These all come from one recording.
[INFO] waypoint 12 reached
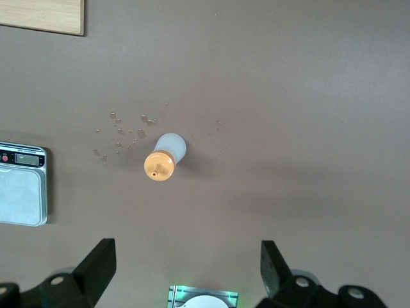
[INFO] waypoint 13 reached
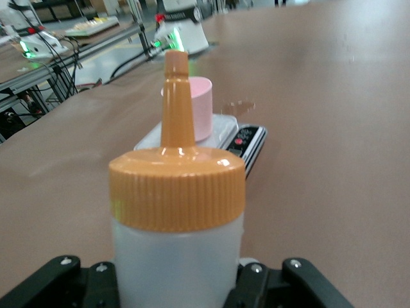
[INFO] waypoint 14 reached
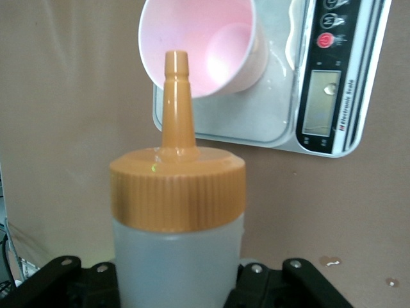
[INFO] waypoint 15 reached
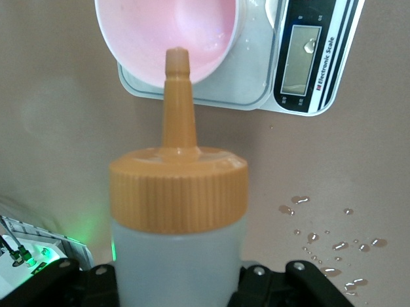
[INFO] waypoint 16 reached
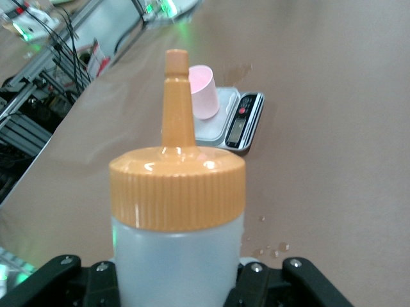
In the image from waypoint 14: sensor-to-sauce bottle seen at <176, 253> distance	76 mm
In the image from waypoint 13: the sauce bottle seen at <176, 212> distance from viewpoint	73 mm
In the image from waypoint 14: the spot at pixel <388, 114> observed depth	208 mm
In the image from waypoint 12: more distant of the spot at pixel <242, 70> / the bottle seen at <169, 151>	the spot at pixel <242, 70>
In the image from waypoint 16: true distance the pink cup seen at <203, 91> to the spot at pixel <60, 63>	1271 mm
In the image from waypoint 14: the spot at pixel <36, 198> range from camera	469 mm
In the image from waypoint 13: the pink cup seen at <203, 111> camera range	369 mm
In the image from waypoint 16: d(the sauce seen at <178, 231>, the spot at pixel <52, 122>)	1607 mm
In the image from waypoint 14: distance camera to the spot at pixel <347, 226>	236 mm
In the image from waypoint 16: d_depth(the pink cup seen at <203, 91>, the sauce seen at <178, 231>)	369 mm
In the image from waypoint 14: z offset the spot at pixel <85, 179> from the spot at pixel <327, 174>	158 mm
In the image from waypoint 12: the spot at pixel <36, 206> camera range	590 mm
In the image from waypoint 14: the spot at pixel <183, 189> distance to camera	75 mm
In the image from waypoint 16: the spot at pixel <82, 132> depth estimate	702 mm
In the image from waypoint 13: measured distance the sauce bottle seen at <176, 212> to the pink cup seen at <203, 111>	307 mm
